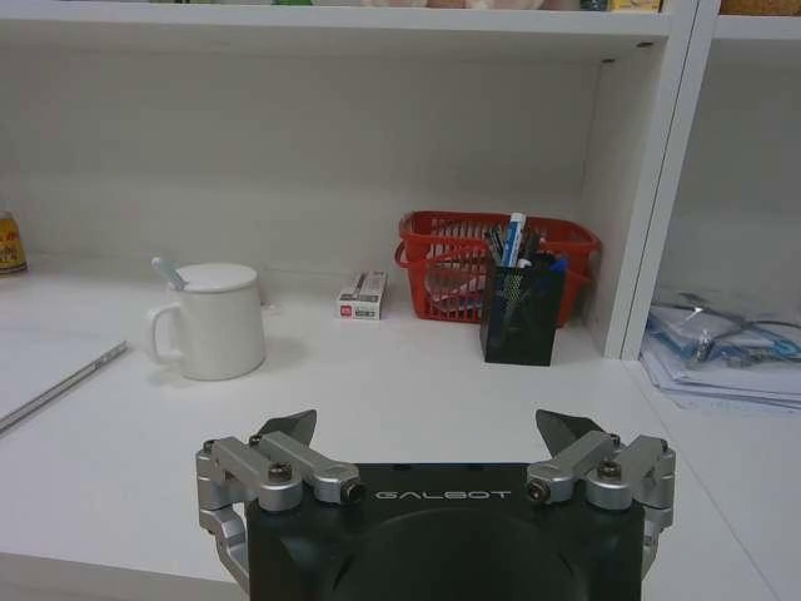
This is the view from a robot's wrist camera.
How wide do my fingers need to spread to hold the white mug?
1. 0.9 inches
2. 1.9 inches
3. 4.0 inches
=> 3.
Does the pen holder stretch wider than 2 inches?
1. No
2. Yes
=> 2.
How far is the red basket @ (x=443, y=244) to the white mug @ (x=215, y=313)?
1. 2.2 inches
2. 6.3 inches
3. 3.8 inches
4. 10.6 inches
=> 4.
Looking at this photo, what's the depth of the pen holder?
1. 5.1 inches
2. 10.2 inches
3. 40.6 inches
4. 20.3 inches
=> 4.
